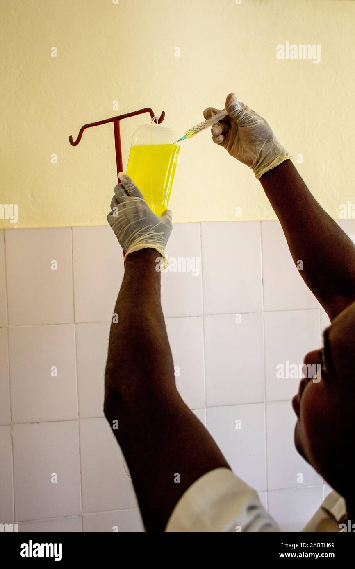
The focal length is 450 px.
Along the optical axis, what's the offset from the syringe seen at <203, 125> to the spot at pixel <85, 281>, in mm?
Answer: 199
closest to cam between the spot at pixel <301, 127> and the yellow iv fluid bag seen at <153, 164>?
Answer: yellow iv fluid bag seen at <153, 164>
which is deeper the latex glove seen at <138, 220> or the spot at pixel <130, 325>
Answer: latex glove seen at <138, 220>
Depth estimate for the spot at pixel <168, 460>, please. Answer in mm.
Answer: 602
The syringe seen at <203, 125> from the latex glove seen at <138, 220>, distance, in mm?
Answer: 244
